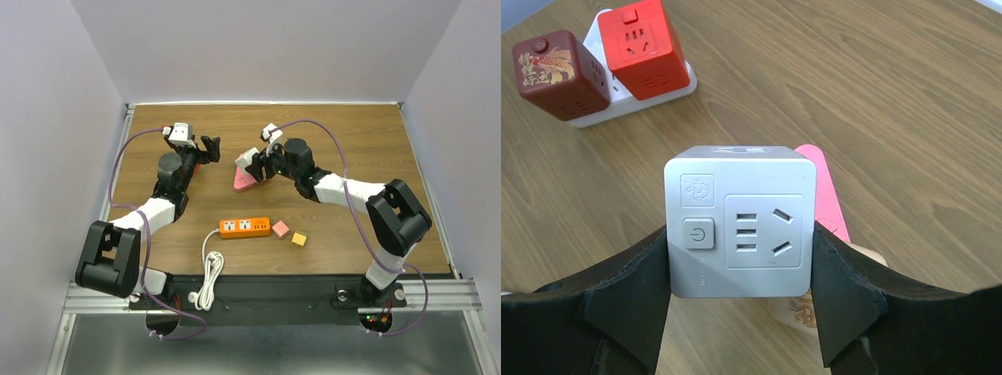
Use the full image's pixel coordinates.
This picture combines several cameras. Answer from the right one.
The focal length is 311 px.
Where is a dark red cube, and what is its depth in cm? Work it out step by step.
Pixel: (560, 74)
Edge pixels: (518, 89), (600, 65)
Apparent size = √((600 - 518)² + (89 - 65)²) = 85 px
True size ≈ 7.7 cm
Depth = focal length · true size / apparent size = 311 · 7.7 / 85 = 28.2 cm
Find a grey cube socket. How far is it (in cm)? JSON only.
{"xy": [740, 222], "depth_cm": 12.0}
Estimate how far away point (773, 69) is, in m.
0.346
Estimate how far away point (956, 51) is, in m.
0.327
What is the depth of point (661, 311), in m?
0.120
